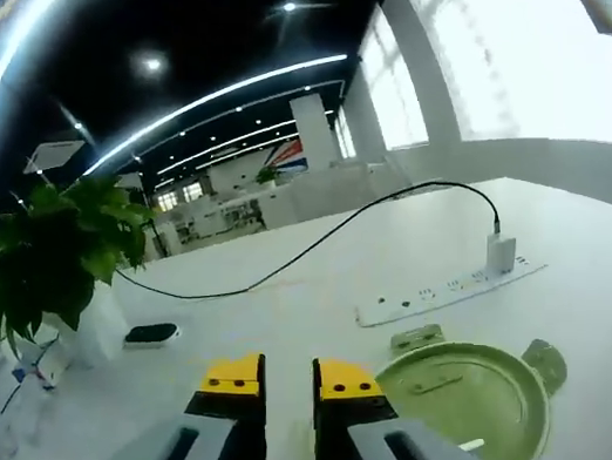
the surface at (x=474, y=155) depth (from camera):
1.50m.
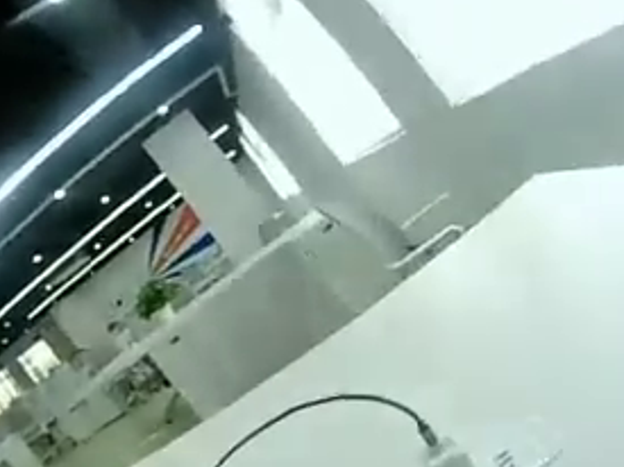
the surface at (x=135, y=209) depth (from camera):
5.10m.
